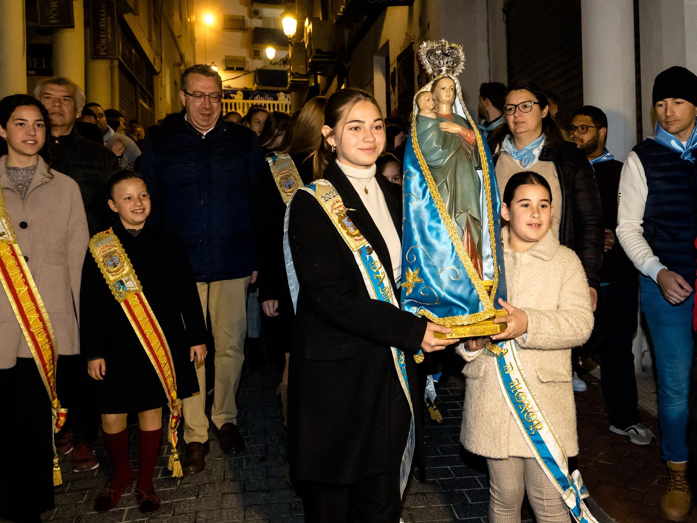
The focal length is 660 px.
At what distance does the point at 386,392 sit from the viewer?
259cm

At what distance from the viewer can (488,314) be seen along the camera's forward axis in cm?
256

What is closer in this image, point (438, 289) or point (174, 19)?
point (438, 289)

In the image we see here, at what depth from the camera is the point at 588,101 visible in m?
6.39

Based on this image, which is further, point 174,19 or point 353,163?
point 174,19

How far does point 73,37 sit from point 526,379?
12.9 metres

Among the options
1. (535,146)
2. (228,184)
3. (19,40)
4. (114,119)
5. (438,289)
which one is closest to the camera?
(438,289)

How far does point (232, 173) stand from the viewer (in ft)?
15.3

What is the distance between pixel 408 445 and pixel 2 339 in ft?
7.62

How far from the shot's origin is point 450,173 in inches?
108

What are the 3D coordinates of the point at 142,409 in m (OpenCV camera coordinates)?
(-1.22, 0.87, 3.92)

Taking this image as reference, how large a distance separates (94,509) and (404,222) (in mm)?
2715

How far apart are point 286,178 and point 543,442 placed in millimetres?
2454

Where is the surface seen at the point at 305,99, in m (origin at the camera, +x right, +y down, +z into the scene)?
(-1.83, -6.98, 28.40)

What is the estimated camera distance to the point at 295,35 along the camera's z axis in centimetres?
2702

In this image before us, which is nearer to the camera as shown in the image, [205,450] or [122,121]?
[205,450]

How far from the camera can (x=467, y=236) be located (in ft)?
8.81

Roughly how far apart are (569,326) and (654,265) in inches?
49.8

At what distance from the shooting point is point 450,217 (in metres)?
2.67

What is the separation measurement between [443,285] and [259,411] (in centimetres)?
356

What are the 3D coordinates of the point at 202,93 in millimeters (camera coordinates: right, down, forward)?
(-1004, -1154, 4565)

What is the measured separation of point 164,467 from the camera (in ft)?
15.0

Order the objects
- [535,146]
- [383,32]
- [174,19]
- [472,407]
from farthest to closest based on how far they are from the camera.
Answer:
[174,19]
[383,32]
[535,146]
[472,407]
